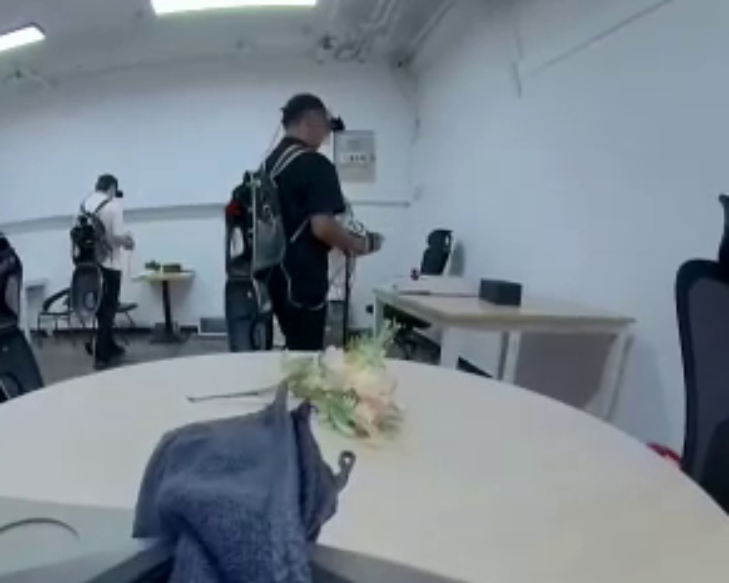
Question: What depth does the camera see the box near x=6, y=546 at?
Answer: ~132 millimeters.

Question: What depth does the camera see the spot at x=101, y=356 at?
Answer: ~2897 millimeters.

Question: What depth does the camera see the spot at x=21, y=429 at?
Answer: ~355 millimeters.

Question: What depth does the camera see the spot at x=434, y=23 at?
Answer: ~3578 millimeters.

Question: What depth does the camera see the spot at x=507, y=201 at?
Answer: ~2979 millimeters.

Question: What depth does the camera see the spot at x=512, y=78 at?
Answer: ~2746 millimeters.

